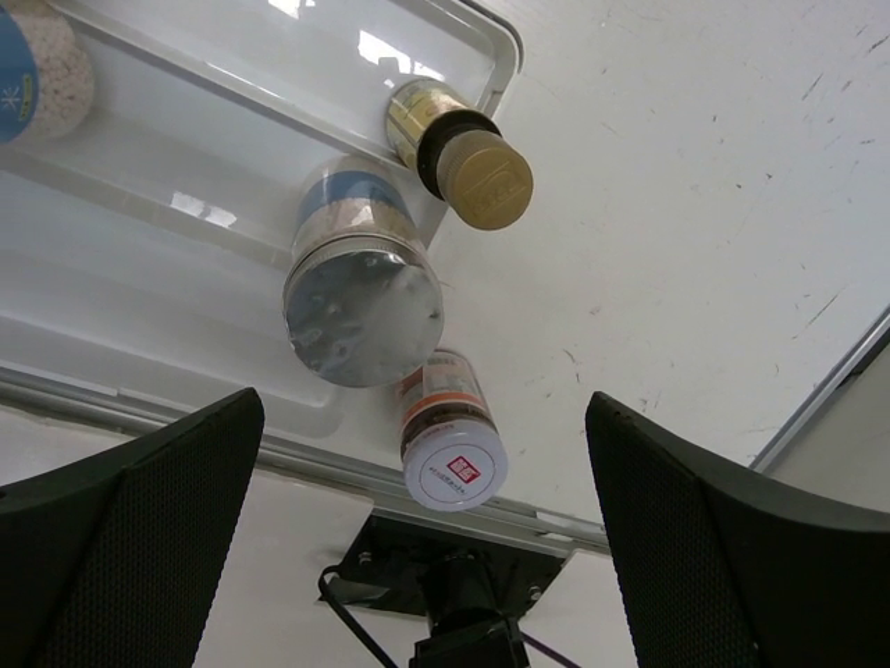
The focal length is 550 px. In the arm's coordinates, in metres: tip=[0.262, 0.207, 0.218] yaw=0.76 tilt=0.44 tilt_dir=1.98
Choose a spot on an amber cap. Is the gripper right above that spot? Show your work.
Amber cap: at (483, 177)
Spot straight below the gripper: (405, 323)
Gap right in the image ≈ 0.026 m
Gap up in the image ≈ 0.051 m
Image right, in the arm's axes = (cos(yaw), sin(yaw)) = (cos(0.76), sin(0.76)) = (0.725, 0.689)
Image up, in the arm's axes = (-sin(yaw), cos(yaw)) = (-0.689, 0.725)
Move = gap right · image right + gap up · image up = 0.026 · (0.725, 0.689) + 0.051 · (-0.689, 0.725) = (-0.016, 0.055) m
New position = tip + move = (0.262, 0.207) + (-0.016, 0.055) = (0.246, 0.262) m
Distance to move = √((-0.016)² + 0.055²) = 0.057 m
Lined up (within 0.02 m)? 0.057 ≥ 0.02, so no
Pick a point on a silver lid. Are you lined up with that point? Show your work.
Silver lid: at (363, 298)
Spot straight below the gripper: (405, 323)
Gap right in the image ≈ -0.014 m
Gap up in the image ≈ 0.010 m
Image right, in the arm's axes = (cos(yaw), sin(yaw)) = (cos(0.76), sin(0.76)) = (0.725, 0.689)
Image up, in the arm's axes = (-sin(yaw), cos(yaw)) = (-0.689, 0.725)
Move = gap right · image right + gap up · image up = -0.014 · (0.725, 0.689) + 0.010 · (-0.689, 0.725) = (-0.017, -0.002) m
New position = tip + move = (0.262, 0.207) + (-0.017, -0.002) = (0.245, 0.205) m
Distance to move = √((-0.017)² + (-0.002)²) = 0.017 m
Lined up (within 0.02 m)? 0.017 < 0.02, so yes
